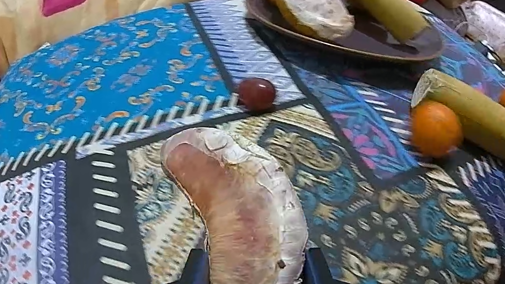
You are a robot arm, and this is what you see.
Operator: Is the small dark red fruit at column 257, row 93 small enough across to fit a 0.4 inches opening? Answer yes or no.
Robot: No.
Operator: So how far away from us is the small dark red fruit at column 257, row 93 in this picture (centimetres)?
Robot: Roughly 18.1 centimetres.
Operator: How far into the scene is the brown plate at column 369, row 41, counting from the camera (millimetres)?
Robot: Roughly 244 millimetres.
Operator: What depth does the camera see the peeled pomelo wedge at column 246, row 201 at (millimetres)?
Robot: Roughly 118 millimetres.
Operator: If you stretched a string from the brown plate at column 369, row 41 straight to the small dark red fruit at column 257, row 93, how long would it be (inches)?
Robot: Roughly 5.5 inches.
